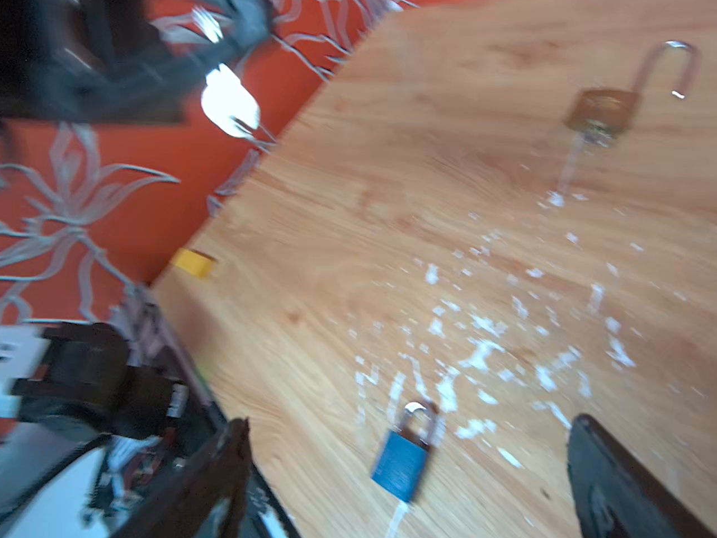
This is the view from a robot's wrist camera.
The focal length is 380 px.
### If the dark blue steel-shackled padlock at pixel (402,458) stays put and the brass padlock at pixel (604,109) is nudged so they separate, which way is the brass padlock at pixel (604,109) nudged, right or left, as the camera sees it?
Right

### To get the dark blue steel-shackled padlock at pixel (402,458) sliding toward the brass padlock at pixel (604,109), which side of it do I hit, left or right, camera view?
Left

